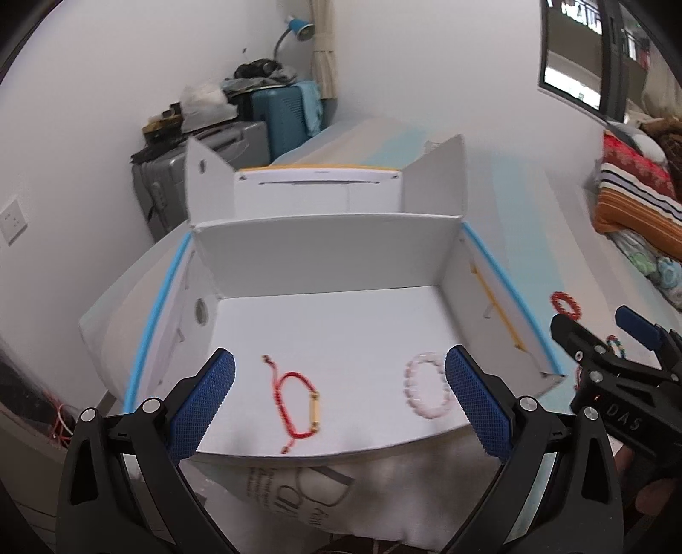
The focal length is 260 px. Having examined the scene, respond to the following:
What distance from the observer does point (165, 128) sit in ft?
1.825

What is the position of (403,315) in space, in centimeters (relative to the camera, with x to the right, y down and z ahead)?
(8.4, 4.7, 33.5)

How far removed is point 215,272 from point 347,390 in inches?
8.53

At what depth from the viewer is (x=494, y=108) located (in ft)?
2.730

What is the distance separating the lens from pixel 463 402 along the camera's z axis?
88 millimetres

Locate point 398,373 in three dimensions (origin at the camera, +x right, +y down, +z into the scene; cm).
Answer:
(6.7, 10.4, 27.5)

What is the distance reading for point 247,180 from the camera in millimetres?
469

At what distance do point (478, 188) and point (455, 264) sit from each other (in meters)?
0.537

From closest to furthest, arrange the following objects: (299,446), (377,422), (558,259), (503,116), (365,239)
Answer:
(299,446) < (377,422) < (365,239) < (558,259) < (503,116)

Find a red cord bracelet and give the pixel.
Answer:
(296, 405)

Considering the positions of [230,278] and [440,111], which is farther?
[440,111]

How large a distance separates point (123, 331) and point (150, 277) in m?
0.110

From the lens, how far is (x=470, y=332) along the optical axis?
0.970 feet

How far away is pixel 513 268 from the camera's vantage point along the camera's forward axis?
42.3 centimetres

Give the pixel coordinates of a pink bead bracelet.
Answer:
(426, 389)

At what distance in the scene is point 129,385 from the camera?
131 mm

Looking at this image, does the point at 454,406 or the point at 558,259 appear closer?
the point at 454,406

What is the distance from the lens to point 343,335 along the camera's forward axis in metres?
0.311

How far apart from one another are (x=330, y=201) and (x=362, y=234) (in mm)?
226

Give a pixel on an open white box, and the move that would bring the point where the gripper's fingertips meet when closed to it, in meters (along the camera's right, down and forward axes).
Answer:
[324,251], offset (-0.017, -0.069, 0.183)
